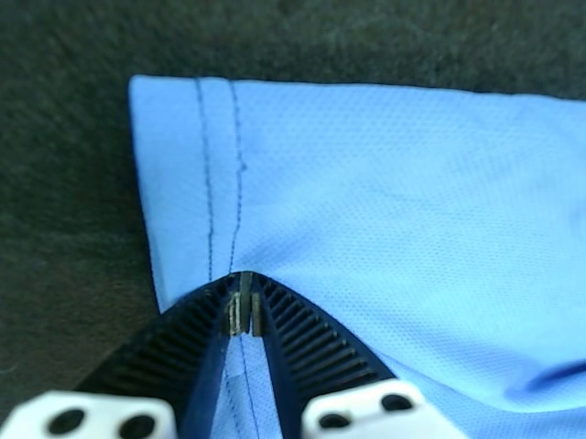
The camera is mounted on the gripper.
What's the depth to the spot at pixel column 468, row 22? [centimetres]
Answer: 10.7 centimetres
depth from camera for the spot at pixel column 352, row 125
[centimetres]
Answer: 10.4 centimetres
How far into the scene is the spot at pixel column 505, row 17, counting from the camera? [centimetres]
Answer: 10.7 centimetres
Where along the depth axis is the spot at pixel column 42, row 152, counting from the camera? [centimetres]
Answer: 11.2 centimetres
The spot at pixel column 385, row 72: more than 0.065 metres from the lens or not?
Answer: yes
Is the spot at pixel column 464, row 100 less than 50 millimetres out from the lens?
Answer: no
